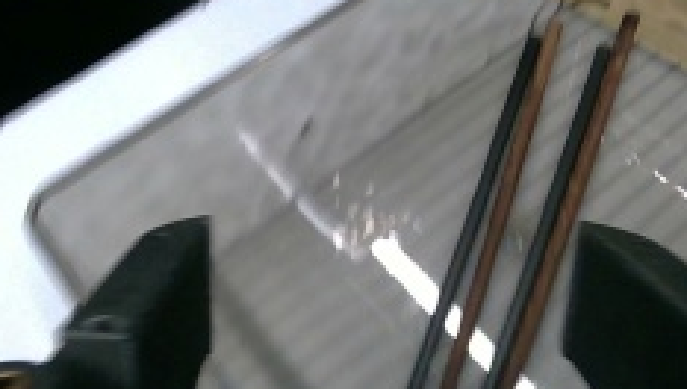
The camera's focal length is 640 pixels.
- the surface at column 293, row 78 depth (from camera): 0.224 metres
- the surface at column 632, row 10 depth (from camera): 0.290 metres
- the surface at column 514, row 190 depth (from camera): 0.251 metres
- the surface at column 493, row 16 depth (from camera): 0.278 metres
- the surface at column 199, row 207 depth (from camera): 0.231 metres
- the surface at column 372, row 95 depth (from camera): 0.256 metres
